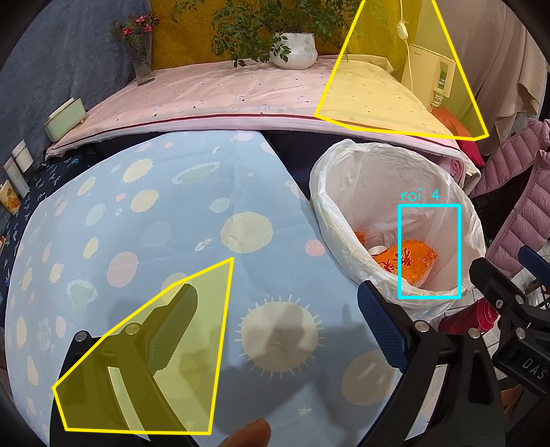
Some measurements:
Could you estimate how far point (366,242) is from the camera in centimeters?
~43.7 cm
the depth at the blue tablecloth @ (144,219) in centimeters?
~23.0 cm
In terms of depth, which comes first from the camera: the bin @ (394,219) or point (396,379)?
Point (396,379)
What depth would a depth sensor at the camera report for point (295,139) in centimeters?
~38.0 cm
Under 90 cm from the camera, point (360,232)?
Yes
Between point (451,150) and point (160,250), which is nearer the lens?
Point (160,250)
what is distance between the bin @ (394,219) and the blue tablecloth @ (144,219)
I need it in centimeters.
~42.0 cm
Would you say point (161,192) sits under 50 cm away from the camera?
Yes
